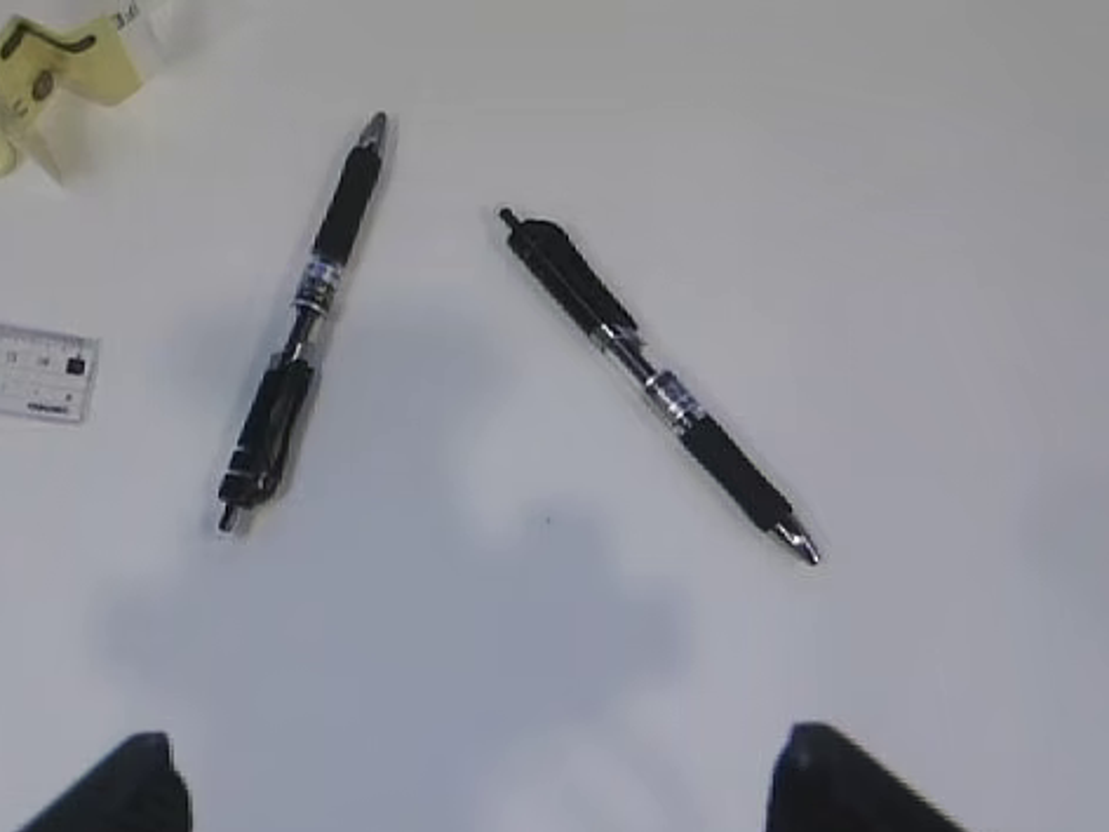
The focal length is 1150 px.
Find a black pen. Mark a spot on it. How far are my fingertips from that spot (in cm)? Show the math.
Where the fingertips would meet: at (467, 762), depth ~ 12.1 cm
Black pen: at (539, 240), depth ~ 36.3 cm
Ahead = object depth - fingertip depth = 36.3 - 12.1 = 24.2 cm
Right of the fingertips ~ 2.0 cm
Down from the fingertips ~ -11.3 cm
Distance = sqrt(ahead**2 + right**2 + down**2) = sqrt(24.2**2 + 2.0**2 + (-11.3)**2) = 26.8 cm
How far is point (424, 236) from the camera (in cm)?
37.5
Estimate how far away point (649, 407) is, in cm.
35.7
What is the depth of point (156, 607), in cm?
35.1
